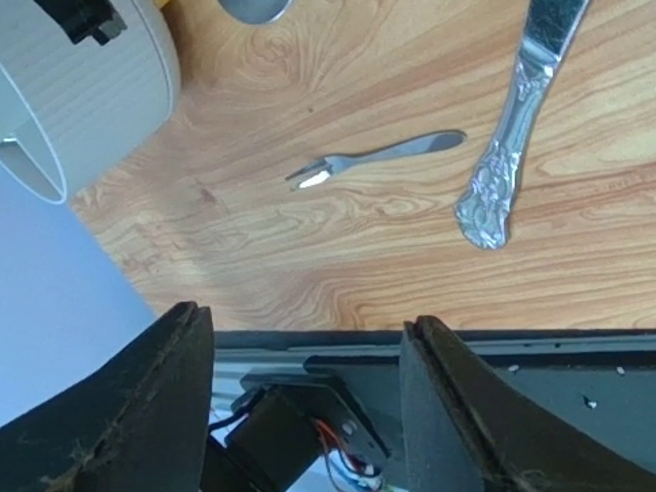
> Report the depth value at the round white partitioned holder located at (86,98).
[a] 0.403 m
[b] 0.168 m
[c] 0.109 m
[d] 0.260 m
[a]
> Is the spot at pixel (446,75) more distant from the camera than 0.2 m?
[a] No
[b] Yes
[b]
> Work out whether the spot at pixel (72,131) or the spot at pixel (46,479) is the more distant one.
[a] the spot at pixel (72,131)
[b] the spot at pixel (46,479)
[a]
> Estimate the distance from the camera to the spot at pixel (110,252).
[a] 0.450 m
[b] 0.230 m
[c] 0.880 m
[c]
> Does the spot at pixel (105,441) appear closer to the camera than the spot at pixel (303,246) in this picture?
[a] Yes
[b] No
[a]
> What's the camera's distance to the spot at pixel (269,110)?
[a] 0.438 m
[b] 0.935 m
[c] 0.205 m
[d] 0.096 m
[a]
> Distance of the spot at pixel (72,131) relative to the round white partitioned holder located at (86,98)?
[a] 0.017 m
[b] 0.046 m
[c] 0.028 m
[a]
